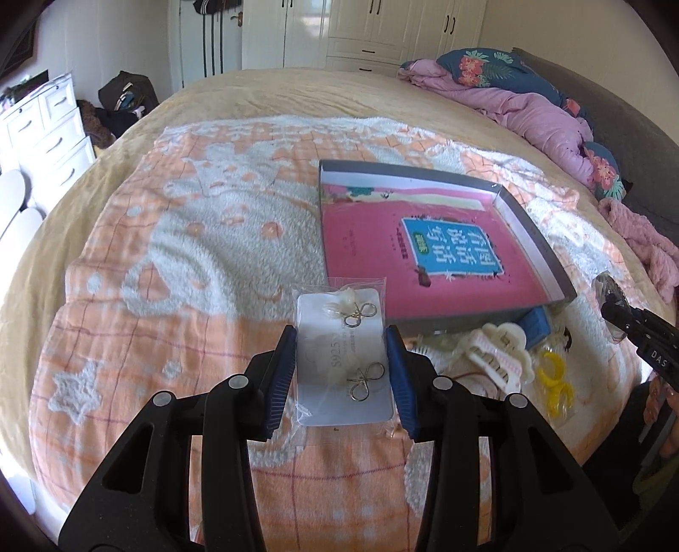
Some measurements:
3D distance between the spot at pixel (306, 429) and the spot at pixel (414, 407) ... 0.12m
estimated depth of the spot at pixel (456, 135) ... 0.61m
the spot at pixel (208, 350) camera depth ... 0.18m
